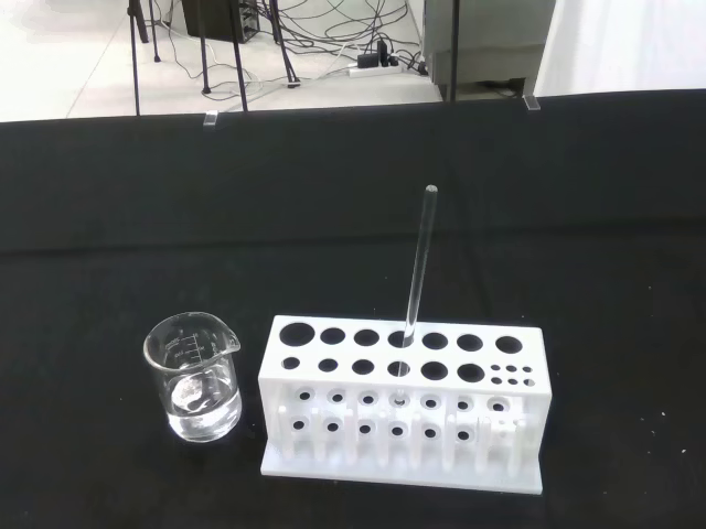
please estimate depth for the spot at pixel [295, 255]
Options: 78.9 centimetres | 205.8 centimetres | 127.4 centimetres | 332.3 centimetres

78.9 centimetres

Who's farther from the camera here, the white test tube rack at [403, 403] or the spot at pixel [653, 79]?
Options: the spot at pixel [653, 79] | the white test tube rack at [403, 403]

the spot at pixel [653, 79]

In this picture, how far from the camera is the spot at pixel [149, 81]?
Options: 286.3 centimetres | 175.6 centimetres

286.3 centimetres

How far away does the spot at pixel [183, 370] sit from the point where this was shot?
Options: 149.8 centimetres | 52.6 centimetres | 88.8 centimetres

52.6 centimetres

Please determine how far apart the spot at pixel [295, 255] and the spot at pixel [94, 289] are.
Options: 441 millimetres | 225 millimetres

225 millimetres

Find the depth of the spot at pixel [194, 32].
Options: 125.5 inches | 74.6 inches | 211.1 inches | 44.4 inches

125.5 inches

